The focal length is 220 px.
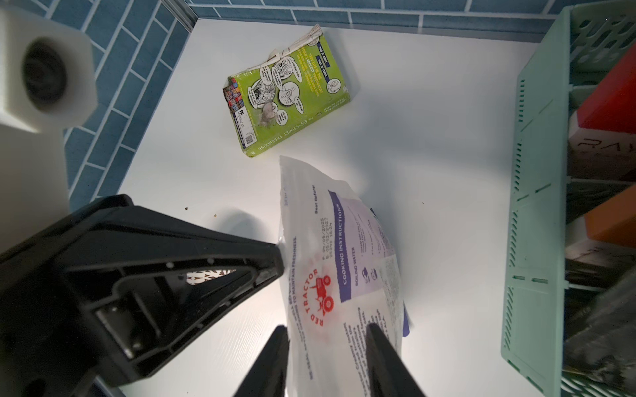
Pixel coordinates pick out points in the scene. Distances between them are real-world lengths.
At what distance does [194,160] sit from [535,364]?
548 mm

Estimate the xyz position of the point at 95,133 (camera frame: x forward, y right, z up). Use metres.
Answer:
(0.466, -0.471, 0.142)

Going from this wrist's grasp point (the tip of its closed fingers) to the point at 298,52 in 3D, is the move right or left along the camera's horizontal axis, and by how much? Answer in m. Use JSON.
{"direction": "left", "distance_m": 0.038}

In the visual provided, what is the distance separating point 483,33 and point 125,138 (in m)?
0.71

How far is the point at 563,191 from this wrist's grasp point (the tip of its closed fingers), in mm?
238

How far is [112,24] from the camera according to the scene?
17.08 inches

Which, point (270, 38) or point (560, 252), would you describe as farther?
point (270, 38)

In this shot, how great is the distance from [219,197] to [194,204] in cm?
5.9

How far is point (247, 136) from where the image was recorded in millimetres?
371

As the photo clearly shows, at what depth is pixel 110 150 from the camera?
49.5cm

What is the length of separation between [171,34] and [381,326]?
69.4cm

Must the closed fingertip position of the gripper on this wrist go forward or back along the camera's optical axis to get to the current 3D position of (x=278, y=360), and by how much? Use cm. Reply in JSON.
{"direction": "back", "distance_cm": 2.0}

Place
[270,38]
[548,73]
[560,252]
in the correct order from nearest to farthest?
[560,252] < [548,73] < [270,38]

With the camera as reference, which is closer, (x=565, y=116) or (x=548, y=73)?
(x=565, y=116)

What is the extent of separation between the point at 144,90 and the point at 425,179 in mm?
620

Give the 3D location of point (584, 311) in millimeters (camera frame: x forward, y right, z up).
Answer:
(173, 205, -76)

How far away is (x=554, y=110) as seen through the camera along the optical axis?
0.705 feet

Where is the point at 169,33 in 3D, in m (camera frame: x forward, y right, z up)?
(0.511, -0.348, 0.369)

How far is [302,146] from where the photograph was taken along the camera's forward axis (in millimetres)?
373

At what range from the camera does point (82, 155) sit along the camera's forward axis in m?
0.46

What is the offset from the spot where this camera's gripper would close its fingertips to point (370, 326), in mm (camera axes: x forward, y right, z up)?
(-4, 20, 5)

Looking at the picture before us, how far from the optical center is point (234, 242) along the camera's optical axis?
0.11 meters

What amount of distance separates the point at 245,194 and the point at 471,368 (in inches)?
15.04

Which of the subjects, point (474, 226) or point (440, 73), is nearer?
point (474, 226)

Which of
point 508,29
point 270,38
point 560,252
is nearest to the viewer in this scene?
point 560,252

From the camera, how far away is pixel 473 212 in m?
0.28

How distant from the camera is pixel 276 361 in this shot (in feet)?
0.24
